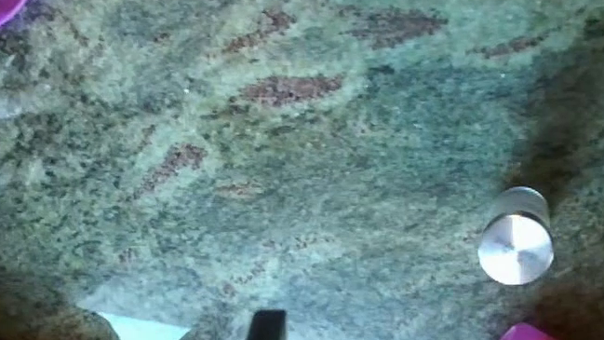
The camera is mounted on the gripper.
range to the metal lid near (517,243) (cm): 42
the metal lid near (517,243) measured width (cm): 4
